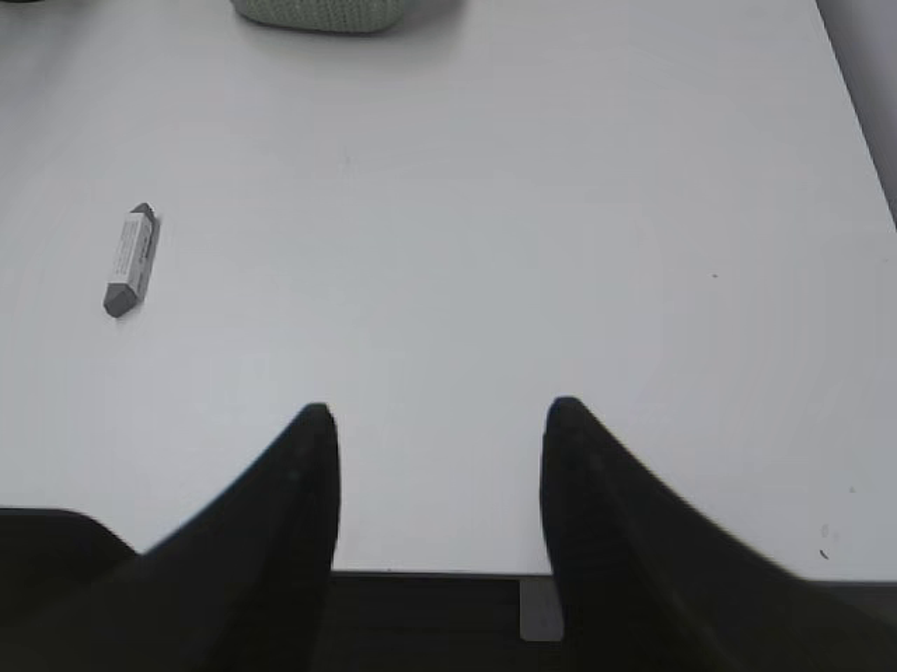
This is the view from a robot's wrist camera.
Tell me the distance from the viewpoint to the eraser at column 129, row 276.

Roughly 355 mm.

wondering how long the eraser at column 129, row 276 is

Roughly 64 mm.

